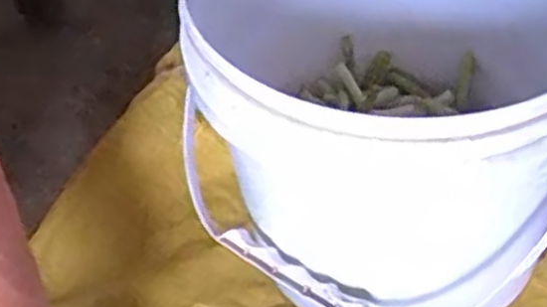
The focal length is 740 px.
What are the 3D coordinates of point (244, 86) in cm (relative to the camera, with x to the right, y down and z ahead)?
(-1.1, -2.7, 30.6)

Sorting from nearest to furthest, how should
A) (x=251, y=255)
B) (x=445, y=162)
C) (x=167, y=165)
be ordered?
(x=445, y=162), (x=251, y=255), (x=167, y=165)

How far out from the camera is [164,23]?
2.040 ft

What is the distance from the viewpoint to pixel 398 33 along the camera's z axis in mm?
479

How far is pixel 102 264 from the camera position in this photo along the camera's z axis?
478mm

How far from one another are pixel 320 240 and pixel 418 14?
0.593ft

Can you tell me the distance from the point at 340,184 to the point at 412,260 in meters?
0.073

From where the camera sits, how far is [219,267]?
46.8 centimetres

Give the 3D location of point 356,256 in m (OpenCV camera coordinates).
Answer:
(0.042, 0.052, 0.368)

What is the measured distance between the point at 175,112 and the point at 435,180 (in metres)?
0.237

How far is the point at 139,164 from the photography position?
20.04 inches

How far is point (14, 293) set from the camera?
0.332m

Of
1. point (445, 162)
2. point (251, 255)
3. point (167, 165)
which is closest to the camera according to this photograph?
point (445, 162)

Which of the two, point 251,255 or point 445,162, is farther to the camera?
point 251,255

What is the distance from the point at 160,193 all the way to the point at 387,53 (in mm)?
178

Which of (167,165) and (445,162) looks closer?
(445,162)

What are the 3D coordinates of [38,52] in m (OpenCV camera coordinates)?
(-0.186, -0.082, 0.618)

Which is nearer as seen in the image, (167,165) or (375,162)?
(375,162)

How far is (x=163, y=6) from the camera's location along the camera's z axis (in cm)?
64.2

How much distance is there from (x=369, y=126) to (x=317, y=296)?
131 mm

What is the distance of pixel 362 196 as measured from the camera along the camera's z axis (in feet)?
1.073

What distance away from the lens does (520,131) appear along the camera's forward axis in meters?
0.283

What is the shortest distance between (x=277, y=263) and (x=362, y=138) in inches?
5.04
